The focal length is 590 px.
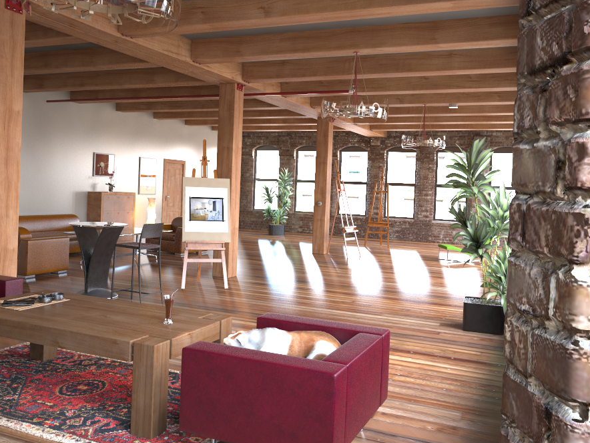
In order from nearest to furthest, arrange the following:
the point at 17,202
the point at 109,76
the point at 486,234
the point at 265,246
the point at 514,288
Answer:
the point at 514,288 → the point at 17,202 → the point at 486,234 → the point at 109,76 → the point at 265,246

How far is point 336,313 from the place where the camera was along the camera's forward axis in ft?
23.3

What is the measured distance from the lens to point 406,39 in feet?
21.9

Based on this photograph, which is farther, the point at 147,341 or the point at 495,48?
the point at 495,48

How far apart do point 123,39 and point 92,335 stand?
423cm

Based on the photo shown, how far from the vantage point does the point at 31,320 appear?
377 cm

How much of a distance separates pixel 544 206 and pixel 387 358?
315cm

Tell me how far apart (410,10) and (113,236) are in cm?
444

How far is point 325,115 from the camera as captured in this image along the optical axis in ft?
22.7

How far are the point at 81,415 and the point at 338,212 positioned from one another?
1517cm

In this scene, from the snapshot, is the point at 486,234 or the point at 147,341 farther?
the point at 486,234

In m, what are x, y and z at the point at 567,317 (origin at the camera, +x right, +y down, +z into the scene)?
(0.31, 0.11, 0.68)

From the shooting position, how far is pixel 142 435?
3.38 meters

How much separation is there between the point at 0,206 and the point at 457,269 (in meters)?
8.76

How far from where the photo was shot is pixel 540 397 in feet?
2.43

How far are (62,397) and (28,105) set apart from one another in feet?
29.6

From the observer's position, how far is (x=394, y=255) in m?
13.8

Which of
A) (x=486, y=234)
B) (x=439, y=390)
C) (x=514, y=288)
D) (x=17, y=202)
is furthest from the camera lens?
(x=486, y=234)

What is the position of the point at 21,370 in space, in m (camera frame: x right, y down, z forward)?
(-2.05, 1.11, 4.42)

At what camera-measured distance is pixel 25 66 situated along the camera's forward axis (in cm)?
897

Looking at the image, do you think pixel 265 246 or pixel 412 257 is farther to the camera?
pixel 265 246

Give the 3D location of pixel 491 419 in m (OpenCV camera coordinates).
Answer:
(1.29, 1.29, 3.98)

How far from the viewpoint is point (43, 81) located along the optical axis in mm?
10761
